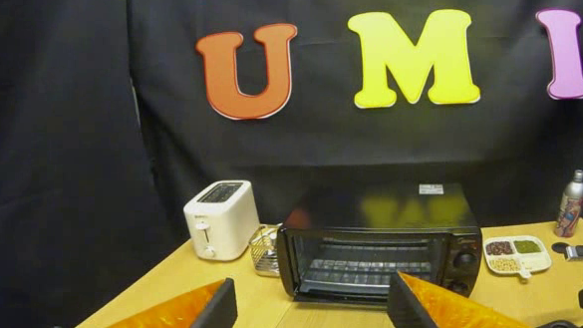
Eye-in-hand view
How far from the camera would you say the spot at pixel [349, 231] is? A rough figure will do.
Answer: Looks like 46 cm.
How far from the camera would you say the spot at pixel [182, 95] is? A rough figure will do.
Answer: Looks like 89 cm.
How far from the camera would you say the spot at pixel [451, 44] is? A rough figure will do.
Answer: Looks like 68 cm.
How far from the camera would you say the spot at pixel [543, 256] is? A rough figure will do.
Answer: Looks like 47 cm.
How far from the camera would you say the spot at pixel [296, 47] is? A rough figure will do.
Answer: Looks like 81 cm.
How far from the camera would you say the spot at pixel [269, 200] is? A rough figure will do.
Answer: Looks like 91 cm.
